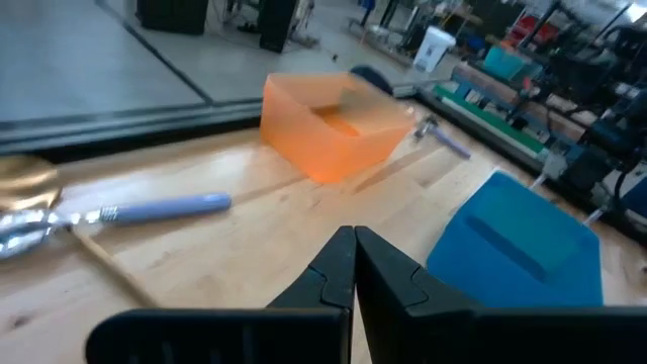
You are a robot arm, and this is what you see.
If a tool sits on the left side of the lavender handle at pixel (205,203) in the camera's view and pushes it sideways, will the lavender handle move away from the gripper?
No
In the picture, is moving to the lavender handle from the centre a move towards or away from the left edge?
Towards
